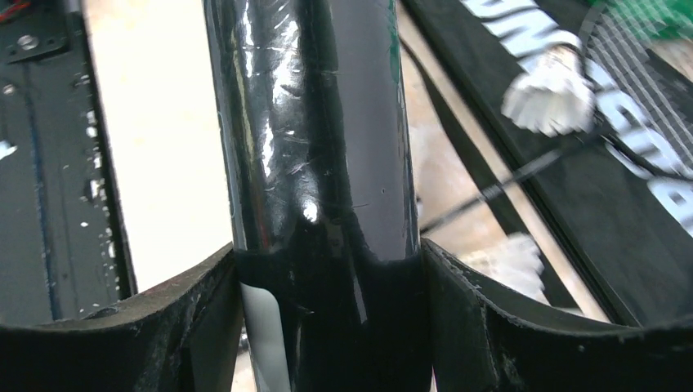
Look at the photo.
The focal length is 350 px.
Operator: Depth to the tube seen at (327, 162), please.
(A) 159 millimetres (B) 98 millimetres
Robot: B
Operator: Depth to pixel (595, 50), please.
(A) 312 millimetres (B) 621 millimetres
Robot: A
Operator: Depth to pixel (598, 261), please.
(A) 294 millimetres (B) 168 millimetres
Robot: A
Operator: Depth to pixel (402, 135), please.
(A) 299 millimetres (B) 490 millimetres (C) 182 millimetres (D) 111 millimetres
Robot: D
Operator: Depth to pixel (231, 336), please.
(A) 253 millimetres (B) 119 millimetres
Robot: B
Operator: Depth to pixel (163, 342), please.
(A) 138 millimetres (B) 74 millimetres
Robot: B
